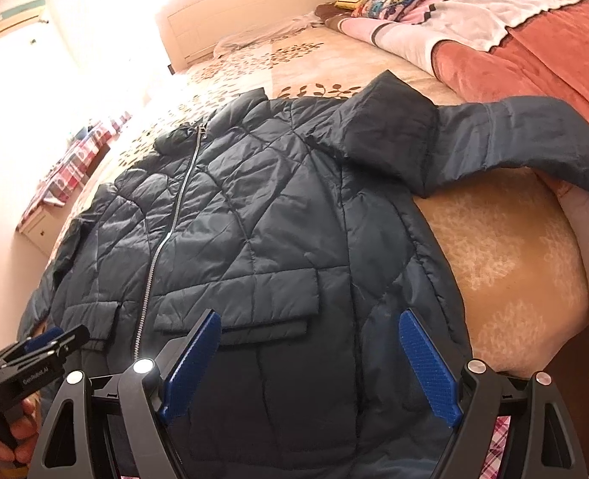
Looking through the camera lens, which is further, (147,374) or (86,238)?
(86,238)

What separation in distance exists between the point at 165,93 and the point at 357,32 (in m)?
0.969

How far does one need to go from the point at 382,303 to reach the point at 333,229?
0.080 m

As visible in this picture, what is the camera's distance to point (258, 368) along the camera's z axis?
0.175 m

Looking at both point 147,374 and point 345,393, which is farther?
point 345,393

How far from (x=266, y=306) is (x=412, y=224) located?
0.447 ft

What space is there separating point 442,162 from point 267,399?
0.276 metres

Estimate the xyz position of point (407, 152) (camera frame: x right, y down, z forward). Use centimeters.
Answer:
(12.2, -9.5, 25.6)

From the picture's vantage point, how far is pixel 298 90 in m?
0.514

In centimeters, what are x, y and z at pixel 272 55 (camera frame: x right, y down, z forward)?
(-9.5, -72.1, 85.2)

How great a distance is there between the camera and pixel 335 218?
236 millimetres

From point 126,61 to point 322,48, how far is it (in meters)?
3.351

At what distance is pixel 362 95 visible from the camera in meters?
0.281

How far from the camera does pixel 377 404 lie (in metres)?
0.147

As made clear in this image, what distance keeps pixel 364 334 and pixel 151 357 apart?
183 millimetres

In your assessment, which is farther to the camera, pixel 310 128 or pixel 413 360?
pixel 310 128

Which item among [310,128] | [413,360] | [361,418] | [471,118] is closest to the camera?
[413,360]

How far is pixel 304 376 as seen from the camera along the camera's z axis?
16.6 centimetres

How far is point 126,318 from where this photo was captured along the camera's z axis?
0.726ft

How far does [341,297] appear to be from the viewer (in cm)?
18.8

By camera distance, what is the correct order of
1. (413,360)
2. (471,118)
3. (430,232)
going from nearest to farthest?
1. (413,360)
2. (430,232)
3. (471,118)

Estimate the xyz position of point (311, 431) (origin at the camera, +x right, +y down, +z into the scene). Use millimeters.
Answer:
(11, 138, 153)

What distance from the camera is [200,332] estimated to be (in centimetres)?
9.4
